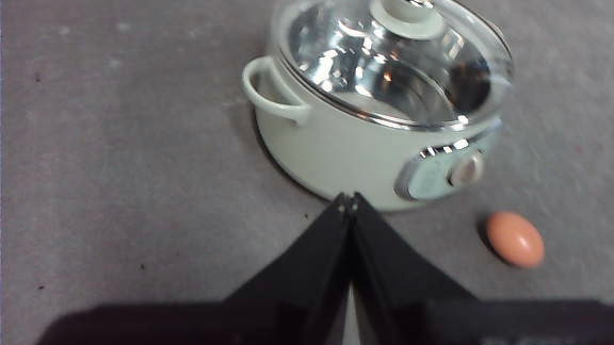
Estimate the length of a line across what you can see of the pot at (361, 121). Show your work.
True size ≈ 21.4 cm
Edge pixels: (268, 51), (495, 134)
Size in the image = √((495 - 268)² + (134 - 51)²) = 242 px
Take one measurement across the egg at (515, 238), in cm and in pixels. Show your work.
True size ≈ 4.5 cm
Edge pixels: (499, 255), (531, 223)
Size in the image = √((531 - 499)² + (255 - 223)²) = 45 px
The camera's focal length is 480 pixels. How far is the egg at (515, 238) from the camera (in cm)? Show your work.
Distance = focal length · true size / size in the image = 480 · 4.5 / 45 = 48.0 cm
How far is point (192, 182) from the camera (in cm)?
46.3
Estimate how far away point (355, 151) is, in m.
0.400
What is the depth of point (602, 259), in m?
0.506
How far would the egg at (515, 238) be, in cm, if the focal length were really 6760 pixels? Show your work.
Distance = focal length · true size / size in the image = 6760 · 4.5 / 45 = 676.0 cm
